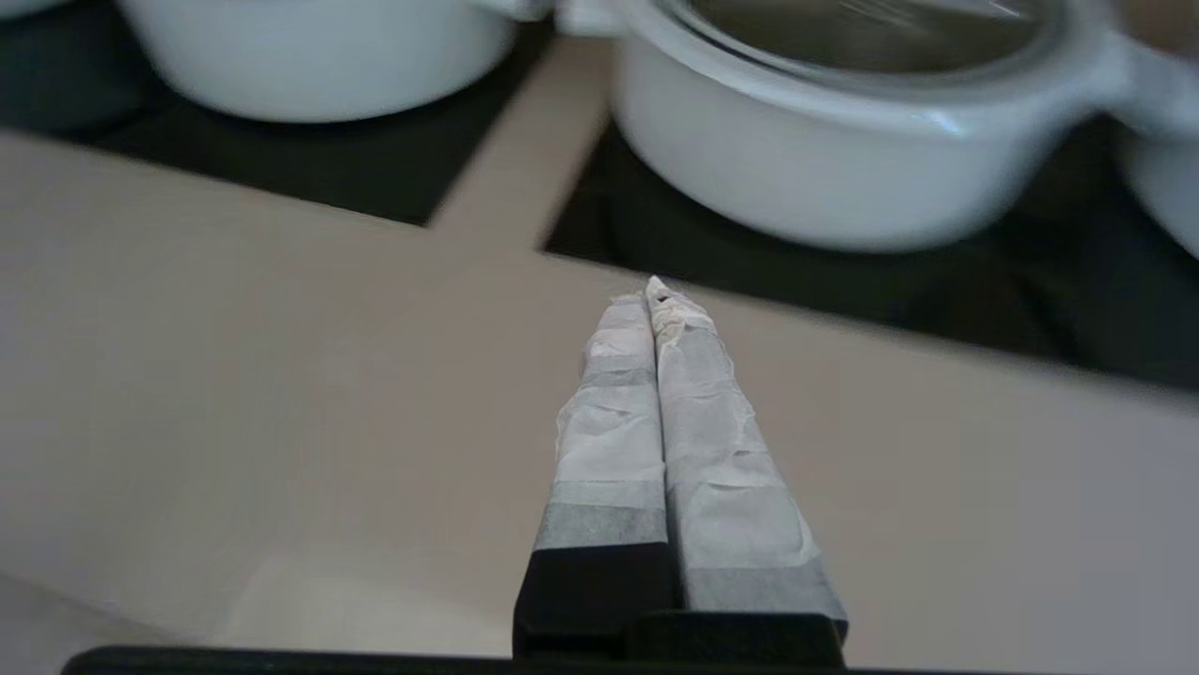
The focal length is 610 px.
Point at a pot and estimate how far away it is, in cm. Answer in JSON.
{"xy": [273, 59], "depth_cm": 42.4}
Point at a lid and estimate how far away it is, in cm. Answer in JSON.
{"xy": [864, 38], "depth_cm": 45.1}
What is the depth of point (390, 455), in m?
0.33
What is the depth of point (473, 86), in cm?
50.9
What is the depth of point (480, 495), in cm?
31.3
